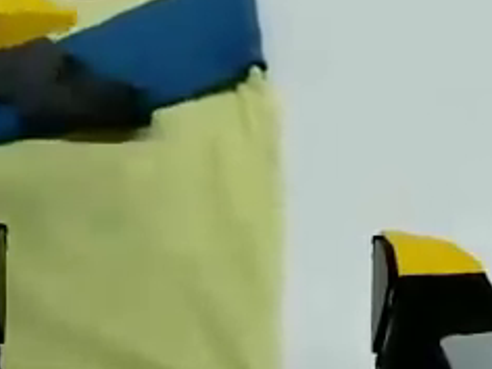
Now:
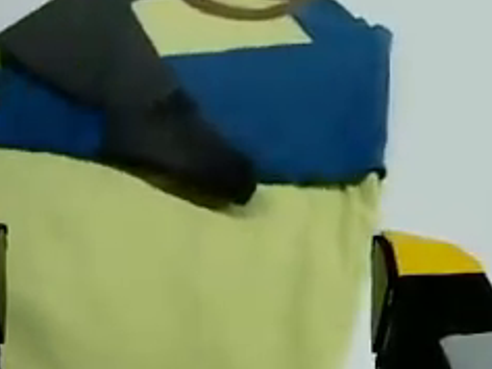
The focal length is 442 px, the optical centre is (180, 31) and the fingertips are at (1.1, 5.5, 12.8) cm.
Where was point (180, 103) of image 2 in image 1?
[77, 70]
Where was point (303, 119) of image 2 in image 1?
[184, 48]
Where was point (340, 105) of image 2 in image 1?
[214, 25]
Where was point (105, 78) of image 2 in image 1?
[10, 73]
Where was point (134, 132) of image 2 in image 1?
[44, 106]
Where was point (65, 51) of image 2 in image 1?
out of view
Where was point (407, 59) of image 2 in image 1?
out of view
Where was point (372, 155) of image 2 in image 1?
[250, 53]
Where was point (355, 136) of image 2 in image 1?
[232, 44]
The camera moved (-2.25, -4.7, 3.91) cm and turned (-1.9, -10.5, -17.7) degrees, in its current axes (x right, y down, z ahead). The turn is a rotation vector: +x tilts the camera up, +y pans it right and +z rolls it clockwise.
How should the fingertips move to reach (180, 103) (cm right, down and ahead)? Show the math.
Match in image 1: (77, 70)
Lens distortion: small
With the camera's turn undone = (77, 70) rotated by (1.9, 10.5, 17.7) degrees = (154, 35)
Disparity in y = 35 − 103 = -68 px
Pixels from centre = 35 − 31 = 4 px
Depth = (focal length × move down − pixels from centre × move ahead) ÷ disparity = (442 × (-4.7) − 4 × 3.91) ÷ (-68) = (-2077.4 − 15.64) ÷ (-68) = -2093.04 ÷ (-68) = 30.8 cm
Right of the camera = (x − centre x) × depth ÷ focal length = (180 − 180) × 30.8 ÷ 442 = 0.0 cm
Down from the camera = (y − centre y) × depth ÷ focal length = (103 − 31) × 30.8 ÷ 442 = 5.0 cm
From the fingertips = (right, down, depth) − fingertips = (0.0, 5.0, 30.8) − (1.1, 5.5, 12.8) = (-1.1, -0.5, 18.0) cm
If I closed now, would that point be between the fingertips? no
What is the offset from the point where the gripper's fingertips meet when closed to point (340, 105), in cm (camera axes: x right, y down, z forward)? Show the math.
Match in image 1: (214, 25)
Lens distortion: significant, but it mostly cancels in the depth
With the camera's turn undone = (214, 25) rotated by (1.9, 10.5, 17.7) degrees = (299, 34)
Disparity in y = 34 − 105 = -71 px
Pixels from centre = 34 − 31 = 3 px
Depth = (focal length × move down − pixels from centre × move ahead) ÷ disparity = (442 × (-4.7) − 3 × 3.91) ÷ (-71) = (-2077.4 − 11.73) ÷ (-71) = -2089.13 ÷ (-71) = 29.4 cm
Right of the camera ≈ 11.3 cm
Down from the camera ≈ 5.2 cm
From the fingertips = (right, down, depth) − fingertips = (11.3, 5.2, 29.4) − (1.1, 5.5, 12.8) = (10.2, -0.3, 16.6) cm
If I closed now, would that point be between the fingertips? no
